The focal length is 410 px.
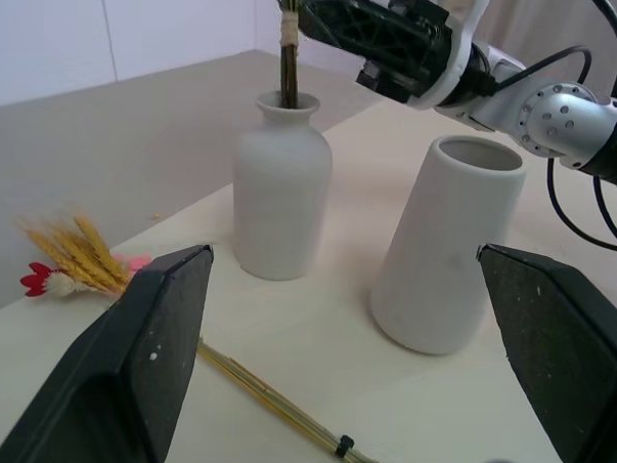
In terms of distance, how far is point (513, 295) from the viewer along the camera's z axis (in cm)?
8.8

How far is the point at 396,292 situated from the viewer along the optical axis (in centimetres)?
26.7

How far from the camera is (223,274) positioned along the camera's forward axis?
0.325 m

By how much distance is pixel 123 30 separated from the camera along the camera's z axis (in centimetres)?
68.4

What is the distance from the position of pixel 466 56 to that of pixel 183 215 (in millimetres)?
273

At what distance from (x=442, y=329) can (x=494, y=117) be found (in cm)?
16.8

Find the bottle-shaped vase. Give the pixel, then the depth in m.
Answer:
[280,188], 0.280 m

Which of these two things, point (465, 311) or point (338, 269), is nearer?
point (465, 311)

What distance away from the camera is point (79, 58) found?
25.18 inches

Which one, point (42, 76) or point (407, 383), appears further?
point (42, 76)

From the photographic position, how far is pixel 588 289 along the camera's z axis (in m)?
0.071

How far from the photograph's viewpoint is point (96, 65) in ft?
2.189

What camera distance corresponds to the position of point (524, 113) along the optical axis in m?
0.295

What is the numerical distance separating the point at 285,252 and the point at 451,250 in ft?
0.413

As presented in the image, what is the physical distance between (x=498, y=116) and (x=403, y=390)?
8.41 inches

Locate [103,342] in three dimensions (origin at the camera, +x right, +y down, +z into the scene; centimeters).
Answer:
(-3.2, 1.7, 6.1)

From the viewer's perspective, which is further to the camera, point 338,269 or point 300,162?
point 338,269

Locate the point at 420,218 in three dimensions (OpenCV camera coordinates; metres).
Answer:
(0.066, -0.007, 0.240)
